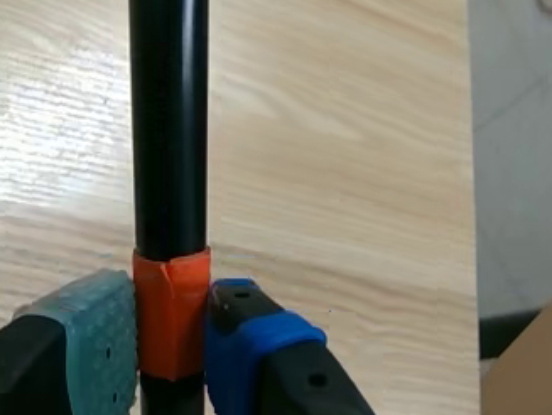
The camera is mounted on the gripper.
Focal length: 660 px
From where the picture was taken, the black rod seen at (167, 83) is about 108 millimeters away.
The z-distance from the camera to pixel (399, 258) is 383 millimeters.
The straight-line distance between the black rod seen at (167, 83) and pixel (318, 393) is 55 millimeters.
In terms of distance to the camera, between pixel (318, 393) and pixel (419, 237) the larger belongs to pixel (419, 237).
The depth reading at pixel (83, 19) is 325 millimeters.
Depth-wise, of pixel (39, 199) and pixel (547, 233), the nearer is pixel (39, 199).
